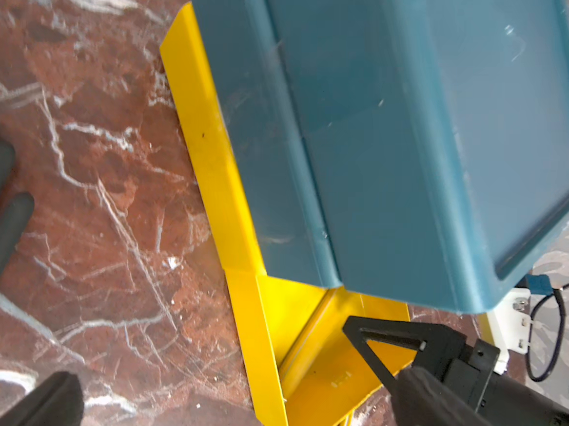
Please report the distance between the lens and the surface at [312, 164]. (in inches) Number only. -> 7.2
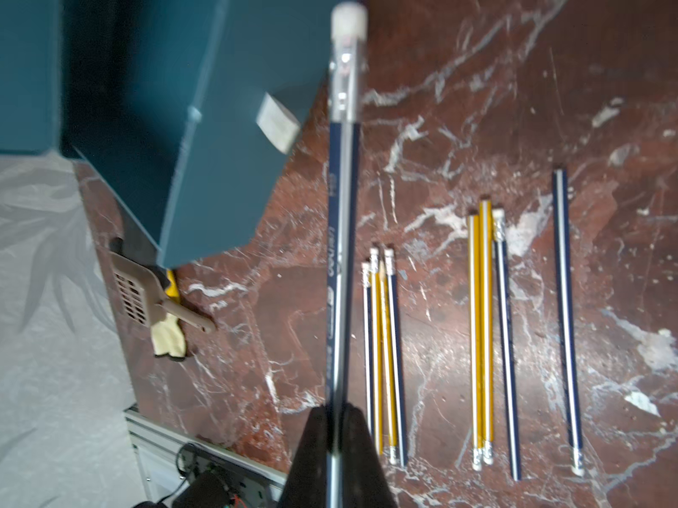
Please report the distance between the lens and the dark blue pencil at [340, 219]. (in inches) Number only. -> 2.8
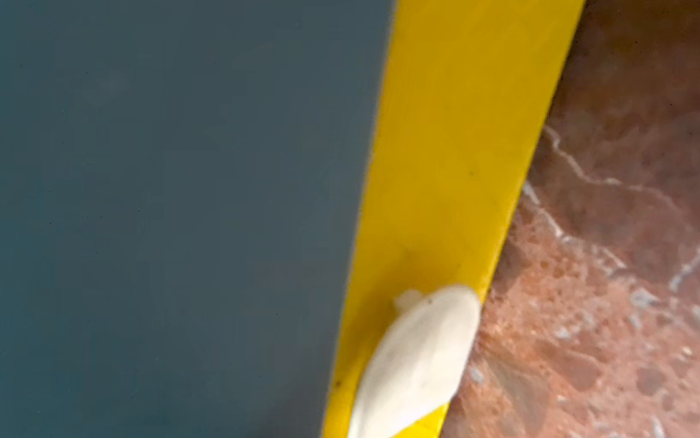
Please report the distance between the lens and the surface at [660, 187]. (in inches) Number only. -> 4.7
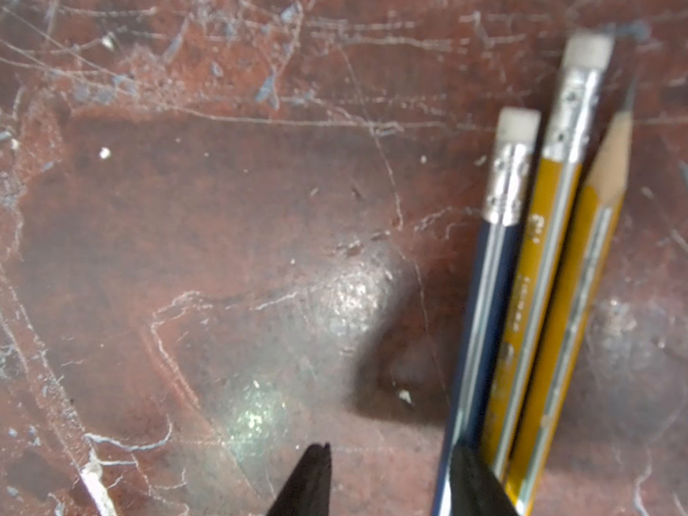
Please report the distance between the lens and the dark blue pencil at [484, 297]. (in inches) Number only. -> 3.2
